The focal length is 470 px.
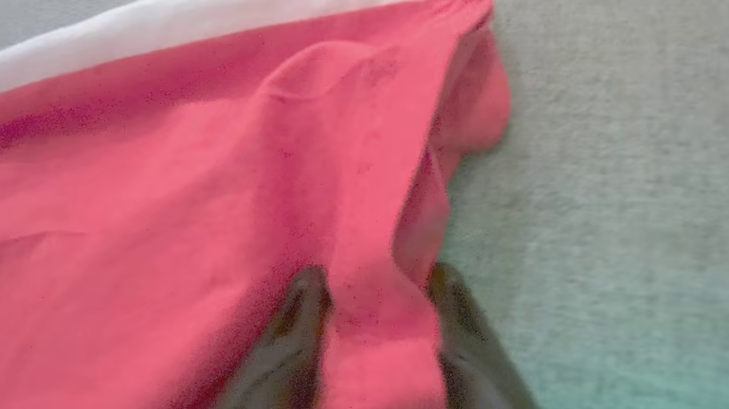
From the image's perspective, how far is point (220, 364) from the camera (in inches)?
3.48

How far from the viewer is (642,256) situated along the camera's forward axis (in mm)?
90

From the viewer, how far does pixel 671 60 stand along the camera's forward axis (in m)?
0.122

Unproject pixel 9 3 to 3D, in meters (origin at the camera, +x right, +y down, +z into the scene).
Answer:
(-0.220, -0.125, 0.296)

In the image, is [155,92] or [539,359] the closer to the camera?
[539,359]

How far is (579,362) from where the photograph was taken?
0.081 m

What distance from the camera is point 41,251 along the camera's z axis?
0.379ft

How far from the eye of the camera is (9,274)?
0.372 feet

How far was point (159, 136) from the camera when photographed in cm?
13.9

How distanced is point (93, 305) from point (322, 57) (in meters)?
0.079

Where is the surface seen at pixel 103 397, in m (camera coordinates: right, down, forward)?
(-0.050, 0.037, 0.086)

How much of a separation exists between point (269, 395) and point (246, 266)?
33mm

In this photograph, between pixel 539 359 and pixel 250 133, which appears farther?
pixel 250 133

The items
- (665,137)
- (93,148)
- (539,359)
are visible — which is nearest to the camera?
(539,359)

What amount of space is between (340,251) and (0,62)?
0.129 meters

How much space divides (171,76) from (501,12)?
0.105m

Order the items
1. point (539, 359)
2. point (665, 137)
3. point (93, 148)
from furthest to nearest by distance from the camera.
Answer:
point (93, 148), point (665, 137), point (539, 359)

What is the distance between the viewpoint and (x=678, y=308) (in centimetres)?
8.3

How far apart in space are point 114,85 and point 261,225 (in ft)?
0.258

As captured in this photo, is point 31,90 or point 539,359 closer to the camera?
point 539,359

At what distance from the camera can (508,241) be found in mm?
99

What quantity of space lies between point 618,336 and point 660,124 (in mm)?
55

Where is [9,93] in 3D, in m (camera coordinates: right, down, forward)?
(-0.106, -0.033, 0.142)
